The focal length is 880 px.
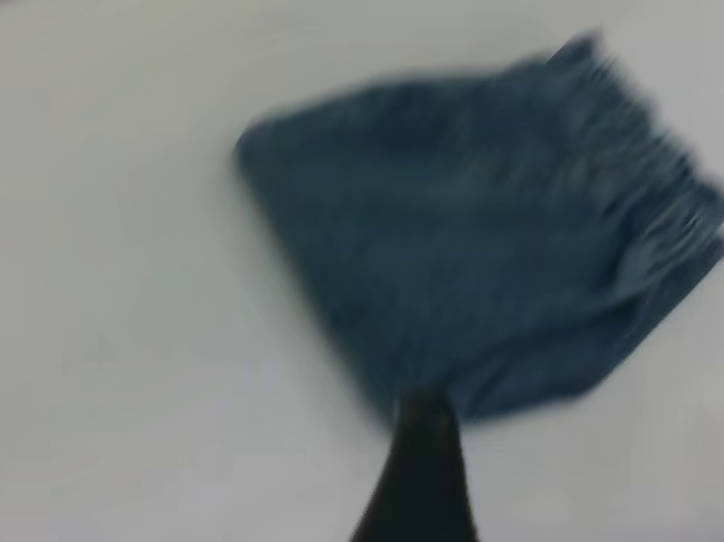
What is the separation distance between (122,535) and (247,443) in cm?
8.0

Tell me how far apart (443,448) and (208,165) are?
487 mm

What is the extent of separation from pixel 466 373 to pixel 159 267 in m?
0.199

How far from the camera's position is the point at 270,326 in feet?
1.725

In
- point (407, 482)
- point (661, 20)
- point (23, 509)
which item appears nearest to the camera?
point (407, 482)

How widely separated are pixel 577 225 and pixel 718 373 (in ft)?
0.416

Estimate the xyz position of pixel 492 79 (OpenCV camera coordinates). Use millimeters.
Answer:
(82, -121, 556)

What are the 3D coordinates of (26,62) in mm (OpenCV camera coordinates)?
(-230, -144, 599)

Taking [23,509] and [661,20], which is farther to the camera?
[661,20]

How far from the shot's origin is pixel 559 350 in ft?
1.637

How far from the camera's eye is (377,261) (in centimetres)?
50.0

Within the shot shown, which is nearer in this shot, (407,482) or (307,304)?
(407,482)

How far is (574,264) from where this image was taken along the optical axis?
19.84 inches

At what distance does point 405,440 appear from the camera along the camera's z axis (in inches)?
4.31

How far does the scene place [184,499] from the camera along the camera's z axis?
47.7cm

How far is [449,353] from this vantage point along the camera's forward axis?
0.476 metres

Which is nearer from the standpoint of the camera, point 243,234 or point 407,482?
point 407,482

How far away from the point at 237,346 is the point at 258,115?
0.169 m

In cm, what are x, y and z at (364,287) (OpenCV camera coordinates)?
(0.2, 0.9, 49.4)

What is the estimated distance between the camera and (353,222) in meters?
0.512

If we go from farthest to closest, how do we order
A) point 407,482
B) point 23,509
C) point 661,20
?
point 661,20 > point 23,509 > point 407,482

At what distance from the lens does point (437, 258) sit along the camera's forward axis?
50.0 centimetres

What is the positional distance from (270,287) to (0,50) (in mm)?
260
